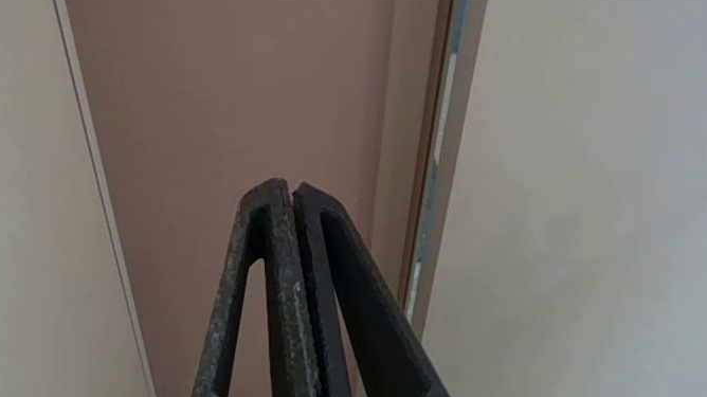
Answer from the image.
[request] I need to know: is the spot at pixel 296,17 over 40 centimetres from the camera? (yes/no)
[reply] yes
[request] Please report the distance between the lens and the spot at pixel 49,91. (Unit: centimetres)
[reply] 40 centimetres
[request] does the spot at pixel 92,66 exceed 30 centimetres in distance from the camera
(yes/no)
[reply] yes
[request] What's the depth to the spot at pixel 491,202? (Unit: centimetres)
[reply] 61 centimetres
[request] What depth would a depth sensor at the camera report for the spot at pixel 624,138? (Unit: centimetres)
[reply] 58 centimetres
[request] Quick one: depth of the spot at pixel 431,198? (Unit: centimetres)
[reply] 62 centimetres
